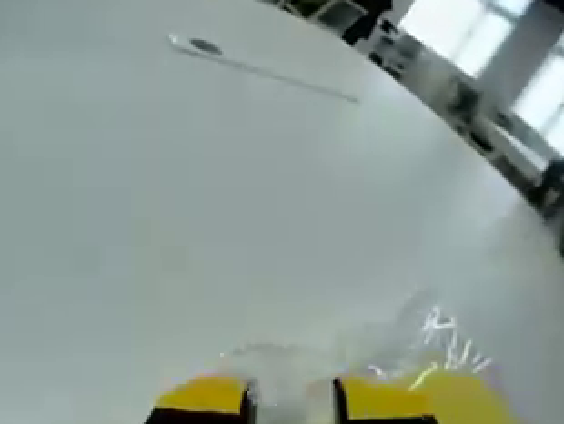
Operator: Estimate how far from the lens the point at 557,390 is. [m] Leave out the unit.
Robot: 0.24
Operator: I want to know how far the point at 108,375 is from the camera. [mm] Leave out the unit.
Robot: 114
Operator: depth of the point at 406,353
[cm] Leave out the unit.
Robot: 19
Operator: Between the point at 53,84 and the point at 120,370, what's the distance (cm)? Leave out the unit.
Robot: 20
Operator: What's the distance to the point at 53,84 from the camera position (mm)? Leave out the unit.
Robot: 217
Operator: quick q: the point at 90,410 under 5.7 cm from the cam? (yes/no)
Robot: no
